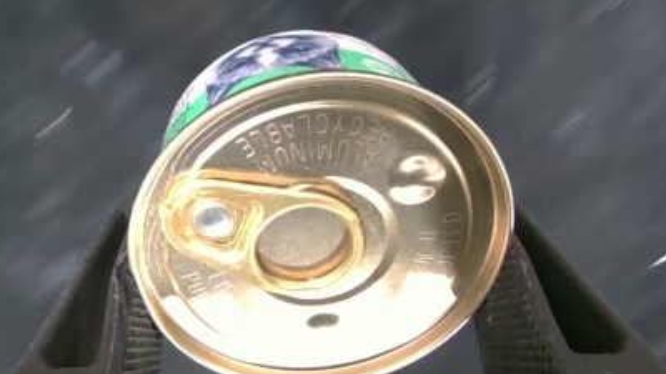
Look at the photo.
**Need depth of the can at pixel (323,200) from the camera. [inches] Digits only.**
3.8

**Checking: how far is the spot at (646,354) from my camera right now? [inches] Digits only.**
3.3

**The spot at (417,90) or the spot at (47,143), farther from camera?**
spot at (47,143)

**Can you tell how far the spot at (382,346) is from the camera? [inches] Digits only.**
4.3

